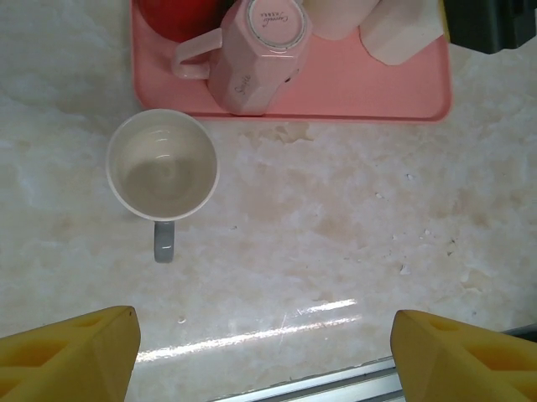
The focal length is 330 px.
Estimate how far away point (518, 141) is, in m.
0.457
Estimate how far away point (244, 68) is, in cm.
26.6
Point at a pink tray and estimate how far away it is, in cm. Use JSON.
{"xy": [352, 84], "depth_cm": 39.1}
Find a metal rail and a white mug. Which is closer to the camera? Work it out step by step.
Metal rail: pixel (352, 381), depth ~ 37.9 cm
White mug: pixel (162, 165), depth ~ 32.7 cm
Compare the depths: 32.7 < 37.9
Answer: white mug
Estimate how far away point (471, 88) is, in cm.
43.9
